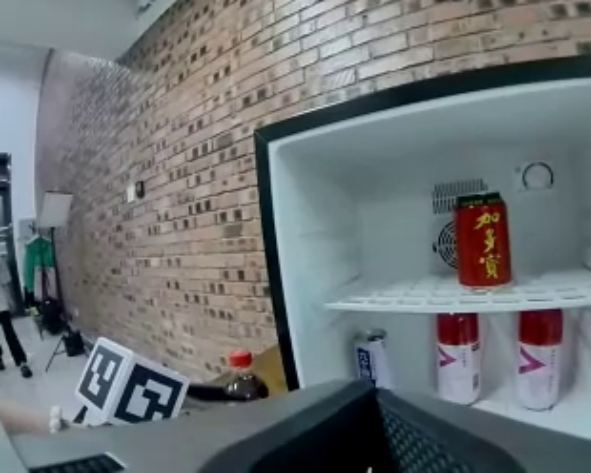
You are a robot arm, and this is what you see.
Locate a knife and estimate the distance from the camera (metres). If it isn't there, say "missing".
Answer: missing
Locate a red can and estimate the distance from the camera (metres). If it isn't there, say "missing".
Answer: x=483, y=239, 0.27 metres
